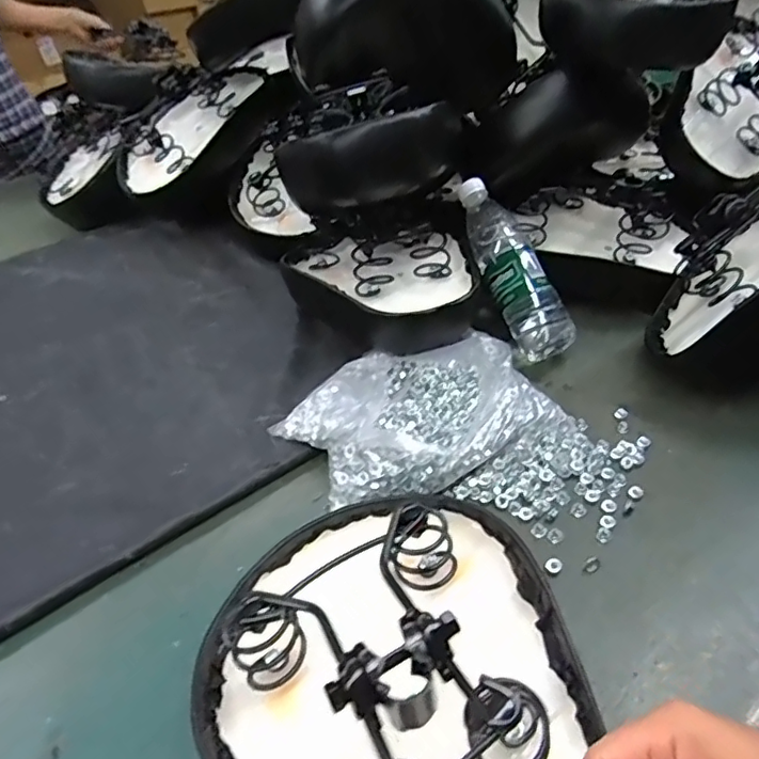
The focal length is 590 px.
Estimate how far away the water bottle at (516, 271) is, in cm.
69.5
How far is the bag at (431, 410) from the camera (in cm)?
58.8
